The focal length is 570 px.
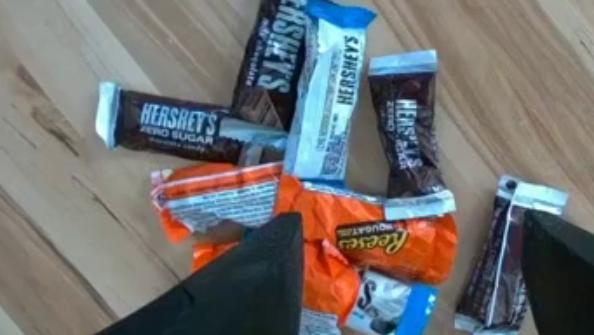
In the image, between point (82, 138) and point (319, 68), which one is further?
point (82, 138)

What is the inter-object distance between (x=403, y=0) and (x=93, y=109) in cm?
15.7

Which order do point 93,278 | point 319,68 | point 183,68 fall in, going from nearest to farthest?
point 319,68
point 183,68
point 93,278

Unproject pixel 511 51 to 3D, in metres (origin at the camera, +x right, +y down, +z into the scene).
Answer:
(0.099, -0.054, 0.250)

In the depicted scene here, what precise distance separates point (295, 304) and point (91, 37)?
0.731 feet

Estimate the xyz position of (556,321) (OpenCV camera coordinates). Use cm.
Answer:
(4.2, 2.5, 8.7)

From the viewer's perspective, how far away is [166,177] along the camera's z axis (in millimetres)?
277

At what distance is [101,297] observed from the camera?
0.30 m

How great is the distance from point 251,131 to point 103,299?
11.6 centimetres

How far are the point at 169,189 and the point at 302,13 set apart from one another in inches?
3.98

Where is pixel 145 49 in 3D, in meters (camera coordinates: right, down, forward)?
(-0.071, -0.056, 0.277)

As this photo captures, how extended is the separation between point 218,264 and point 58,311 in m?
0.25

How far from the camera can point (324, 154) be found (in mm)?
254

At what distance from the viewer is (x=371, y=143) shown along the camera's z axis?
26.4cm

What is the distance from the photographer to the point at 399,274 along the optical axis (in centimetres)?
26.3

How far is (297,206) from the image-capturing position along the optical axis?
25.2cm

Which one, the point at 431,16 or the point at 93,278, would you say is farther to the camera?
the point at 93,278

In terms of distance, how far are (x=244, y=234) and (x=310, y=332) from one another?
0.175 feet

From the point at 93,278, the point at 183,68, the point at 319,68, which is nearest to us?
the point at 319,68

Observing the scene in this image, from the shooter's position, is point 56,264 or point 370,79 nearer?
point 370,79

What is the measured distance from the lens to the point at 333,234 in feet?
0.83

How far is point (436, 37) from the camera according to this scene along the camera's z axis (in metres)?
0.26

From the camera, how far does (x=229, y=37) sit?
0.885ft
